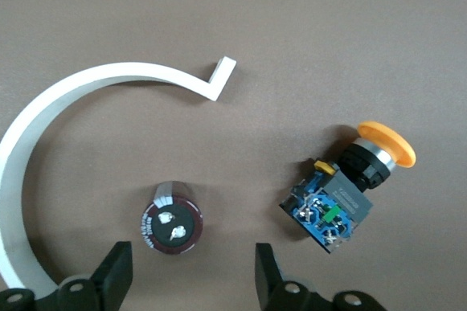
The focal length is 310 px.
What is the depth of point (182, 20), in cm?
19.1
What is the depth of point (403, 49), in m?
0.21
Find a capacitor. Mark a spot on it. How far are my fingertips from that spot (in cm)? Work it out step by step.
Where the fingertips would meet: pixel (192, 268), depth ≈ 16.4 cm
Capacitor: pixel (171, 227), depth ≈ 15.1 cm
Ahead = object depth - fingertip depth = 15.1 - 16.4 = -1.3 cm
Right of the fingertips ≈ -0.9 cm
Down from the fingertips ≈ -2.5 cm
Distance = sqrt(ahead^2 + right^2 + down^2) = sqrt((-1.3)^2 + (-0.9)^2 + (-2.5)^2) = 3.0 cm
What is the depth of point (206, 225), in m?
0.20
